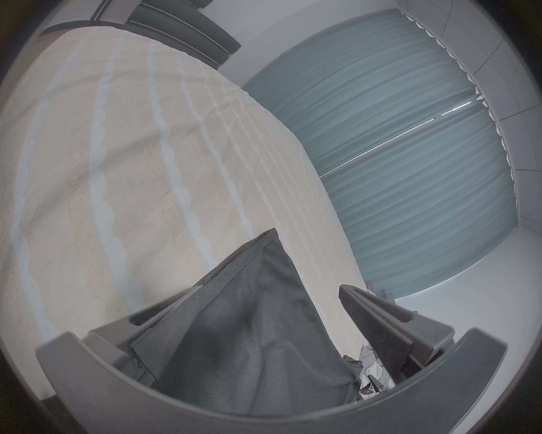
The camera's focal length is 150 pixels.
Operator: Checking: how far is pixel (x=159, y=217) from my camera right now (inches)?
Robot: 4.3 inches.
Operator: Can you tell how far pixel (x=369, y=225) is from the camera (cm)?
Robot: 131.3 centimeters.
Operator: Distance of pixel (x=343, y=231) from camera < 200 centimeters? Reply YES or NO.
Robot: YES.
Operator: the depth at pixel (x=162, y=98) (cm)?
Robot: 14.5 centimeters.
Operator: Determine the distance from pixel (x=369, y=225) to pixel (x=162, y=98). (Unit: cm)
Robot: 166.4 centimeters.
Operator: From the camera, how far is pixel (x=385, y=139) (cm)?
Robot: 107.9 centimeters.
